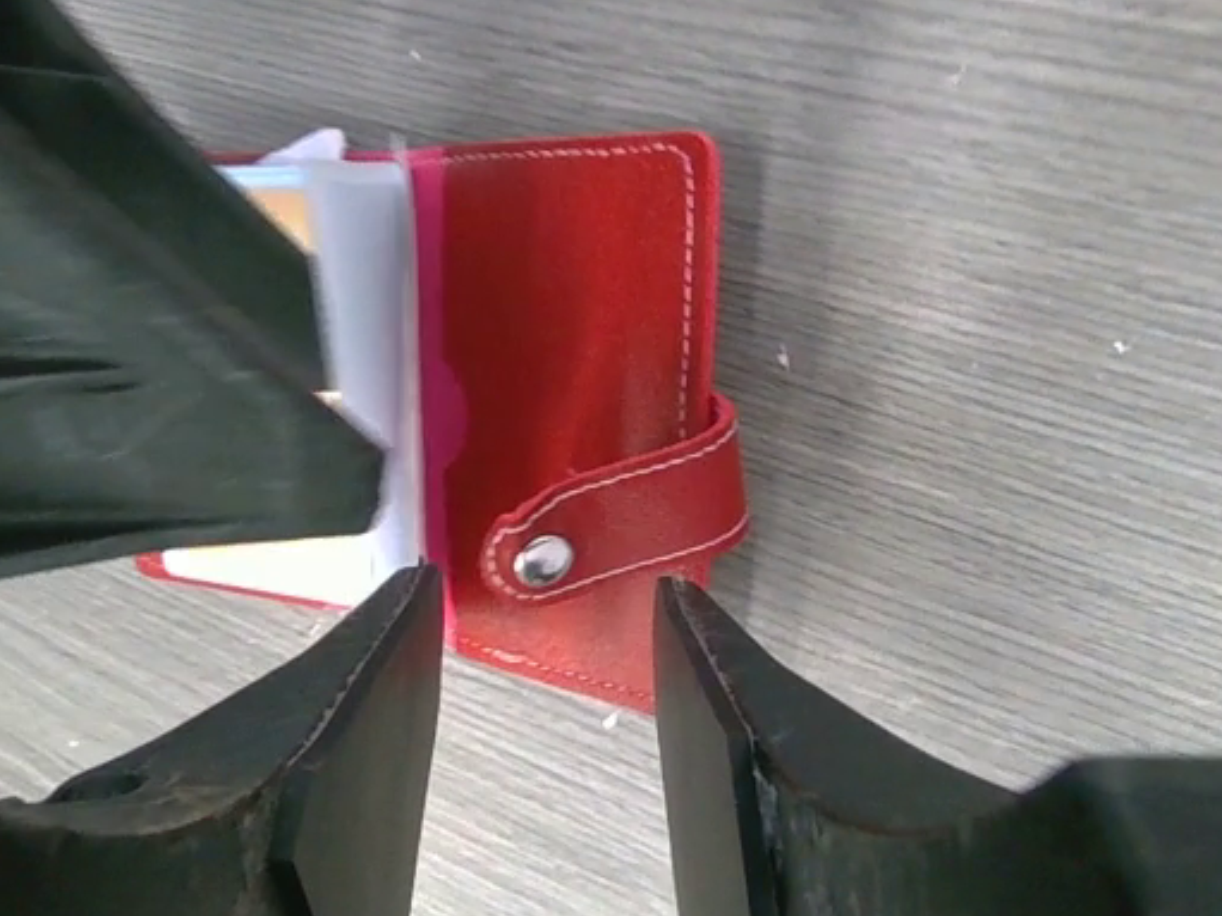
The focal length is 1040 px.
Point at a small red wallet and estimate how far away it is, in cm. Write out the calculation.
Pixel: (505, 214)
Opposite edges: (561, 140), (596, 697)
Apparent span = sqrt((596 - 561)^2 + (697 - 140)^2) = 558 px
True span ≈ 10.4 cm
Depth = focal length * true span / apparent span = 1040 * 10.4 / 558 = 19.4 cm
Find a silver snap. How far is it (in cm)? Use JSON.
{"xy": [541, 565], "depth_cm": 16.8}
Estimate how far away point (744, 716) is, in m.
0.090
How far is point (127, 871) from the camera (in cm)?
4.6
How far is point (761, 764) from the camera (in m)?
0.079
